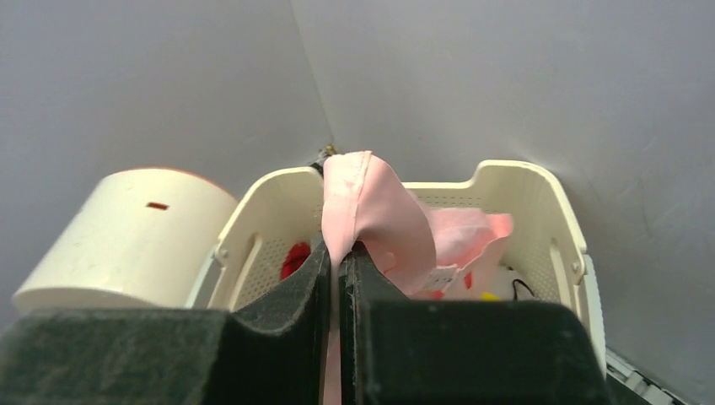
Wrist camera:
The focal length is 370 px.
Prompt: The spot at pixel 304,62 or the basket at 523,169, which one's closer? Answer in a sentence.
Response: Measured from the camera, the closer of the basket at 523,169 and the spot at pixel 304,62 is the basket at 523,169.

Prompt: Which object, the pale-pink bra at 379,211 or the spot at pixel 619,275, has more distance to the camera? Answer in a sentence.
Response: Seen from the camera, of the pale-pink bra at 379,211 and the spot at pixel 619,275 the further one is the spot at pixel 619,275.

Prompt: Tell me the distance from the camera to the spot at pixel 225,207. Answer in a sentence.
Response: The z-distance from the camera to the spot at pixel 225,207 is 456 millimetres.

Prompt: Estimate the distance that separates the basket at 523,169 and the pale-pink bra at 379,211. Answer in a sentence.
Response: Measured point to point, the basket at 523,169 and the pale-pink bra at 379,211 are 307 millimetres apart.

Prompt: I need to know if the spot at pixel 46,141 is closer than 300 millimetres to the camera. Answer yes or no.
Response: No.

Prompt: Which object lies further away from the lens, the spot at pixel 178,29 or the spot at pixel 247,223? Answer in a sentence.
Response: Of the spot at pixel 178,29 and the spot at pixel 247,223, the more remote from the camera is the spot at pixel 178,29.

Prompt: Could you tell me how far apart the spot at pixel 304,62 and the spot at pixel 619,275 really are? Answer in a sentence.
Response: The actual distance between the spot at pixel 304,62 and the spot at pixel 619,275 is close to 605 millimetres.

